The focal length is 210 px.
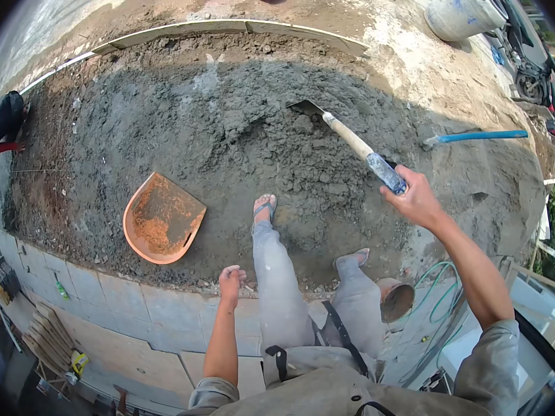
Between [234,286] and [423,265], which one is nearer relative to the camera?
[234,286]

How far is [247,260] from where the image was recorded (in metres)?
1.169

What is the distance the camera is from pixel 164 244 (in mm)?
1061

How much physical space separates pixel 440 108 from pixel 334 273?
1.317 m

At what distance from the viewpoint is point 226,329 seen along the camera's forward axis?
448 mm

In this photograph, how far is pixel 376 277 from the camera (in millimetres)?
1276

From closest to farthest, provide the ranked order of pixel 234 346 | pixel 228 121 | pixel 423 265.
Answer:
pixel 234 346
pixel 228 121
pixel 423 265

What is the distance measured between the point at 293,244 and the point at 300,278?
23.0 cm

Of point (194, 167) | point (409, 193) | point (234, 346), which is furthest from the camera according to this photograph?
point (194, 167)

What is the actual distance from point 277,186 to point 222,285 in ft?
2.161

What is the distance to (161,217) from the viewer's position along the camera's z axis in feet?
3.493

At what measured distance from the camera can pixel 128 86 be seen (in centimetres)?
89.1

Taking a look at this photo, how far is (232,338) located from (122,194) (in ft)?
3.486

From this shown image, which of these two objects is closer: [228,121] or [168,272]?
[228,121]

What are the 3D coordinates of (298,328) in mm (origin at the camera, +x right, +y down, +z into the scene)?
(52, 297, 467)

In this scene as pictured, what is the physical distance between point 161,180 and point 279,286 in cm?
85.7

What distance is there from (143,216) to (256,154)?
0.723 metres

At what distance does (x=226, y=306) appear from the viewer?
50.3 centimetres

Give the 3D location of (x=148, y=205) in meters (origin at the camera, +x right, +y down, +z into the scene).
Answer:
(-0.719, -0.016, 1.032)

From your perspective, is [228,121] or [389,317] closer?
[228,121]

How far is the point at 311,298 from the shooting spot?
1.239 meters

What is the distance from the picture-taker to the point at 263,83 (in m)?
0.894

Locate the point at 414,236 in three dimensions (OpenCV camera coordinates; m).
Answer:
(0.951, 0.199, 1.255)
